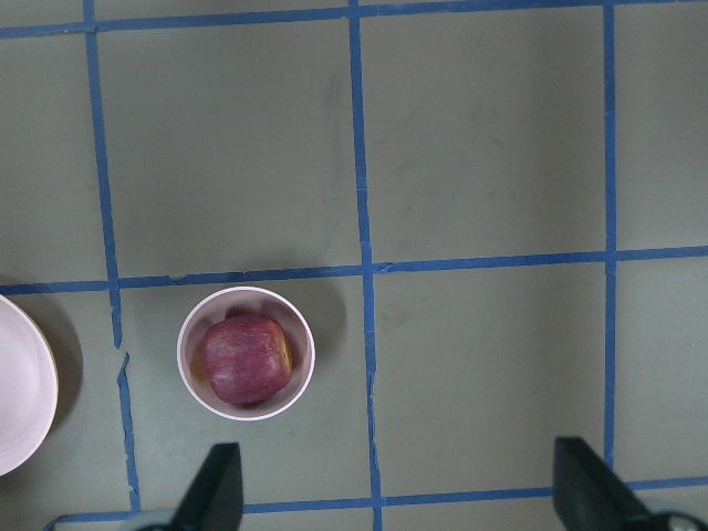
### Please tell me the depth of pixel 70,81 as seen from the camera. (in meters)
That's 0.474 meters.

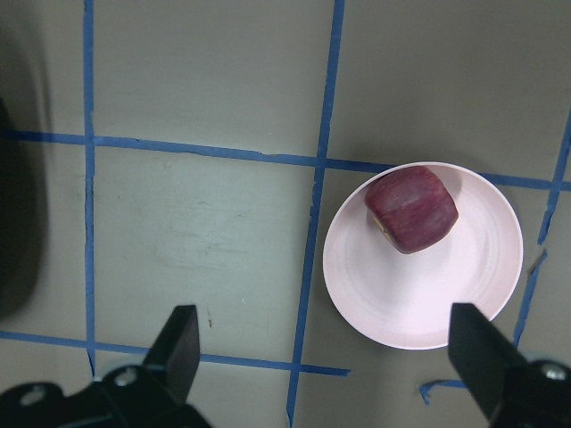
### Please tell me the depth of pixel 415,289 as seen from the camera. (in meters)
That's 0.448 meters.

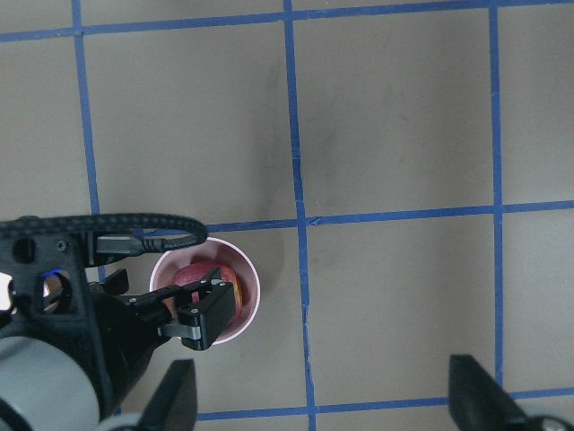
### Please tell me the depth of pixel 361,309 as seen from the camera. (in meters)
That's 0.509 meters.

